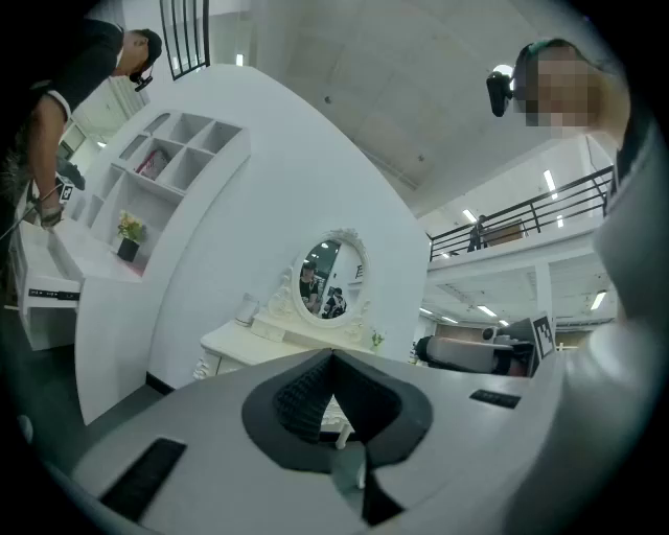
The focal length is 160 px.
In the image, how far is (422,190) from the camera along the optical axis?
4498mm

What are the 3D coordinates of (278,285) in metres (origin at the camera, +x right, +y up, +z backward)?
(-0.361, -0.118, -0.980)

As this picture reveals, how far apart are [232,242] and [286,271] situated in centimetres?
41.5

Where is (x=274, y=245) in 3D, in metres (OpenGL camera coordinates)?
(-0.405, 0.152, -1.016)

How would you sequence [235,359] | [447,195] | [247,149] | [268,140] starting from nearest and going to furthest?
[235,359]
[247,149]
[268,140]
[447,195]

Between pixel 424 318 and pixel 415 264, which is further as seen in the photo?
pixel 424 318

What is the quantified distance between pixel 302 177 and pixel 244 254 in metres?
0.77

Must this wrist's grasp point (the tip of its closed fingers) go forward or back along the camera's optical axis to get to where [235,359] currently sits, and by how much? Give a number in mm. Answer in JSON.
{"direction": "forward", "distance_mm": 346}

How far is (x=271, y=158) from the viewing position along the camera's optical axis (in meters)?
1.11

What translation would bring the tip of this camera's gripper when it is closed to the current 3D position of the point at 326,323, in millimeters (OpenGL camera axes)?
(-59, -306, -866)

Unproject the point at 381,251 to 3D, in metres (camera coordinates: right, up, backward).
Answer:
(0.393, 0.137, -1.297)

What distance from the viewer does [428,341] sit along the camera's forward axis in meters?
0.14

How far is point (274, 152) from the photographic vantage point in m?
1.13

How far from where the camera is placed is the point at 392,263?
1319 millimetres

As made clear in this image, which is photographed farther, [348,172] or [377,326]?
[348,172]

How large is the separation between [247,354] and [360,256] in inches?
37.84

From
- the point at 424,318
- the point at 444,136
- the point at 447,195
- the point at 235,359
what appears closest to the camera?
the point at 235,359

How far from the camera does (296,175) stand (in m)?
1.16

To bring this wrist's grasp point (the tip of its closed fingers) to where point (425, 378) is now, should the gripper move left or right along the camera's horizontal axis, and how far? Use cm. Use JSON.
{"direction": "right", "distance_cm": 3.6}

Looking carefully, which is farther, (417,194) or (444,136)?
(417,194)

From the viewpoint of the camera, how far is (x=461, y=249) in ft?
10.69

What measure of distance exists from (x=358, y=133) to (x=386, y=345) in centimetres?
531.1

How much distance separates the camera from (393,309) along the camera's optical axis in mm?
1244

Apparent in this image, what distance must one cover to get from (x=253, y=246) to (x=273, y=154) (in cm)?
84.0

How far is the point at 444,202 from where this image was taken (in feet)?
12.98

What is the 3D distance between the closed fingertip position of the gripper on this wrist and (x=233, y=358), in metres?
0.57

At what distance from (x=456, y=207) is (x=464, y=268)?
2586 mm
